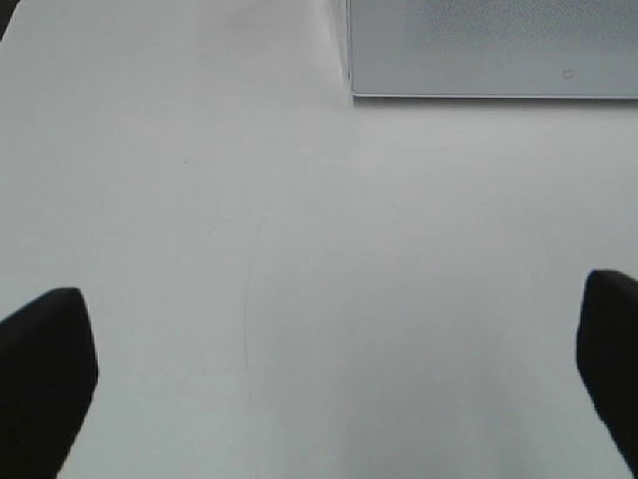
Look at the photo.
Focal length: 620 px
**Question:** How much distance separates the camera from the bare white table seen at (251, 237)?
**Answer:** around 0.387 meters

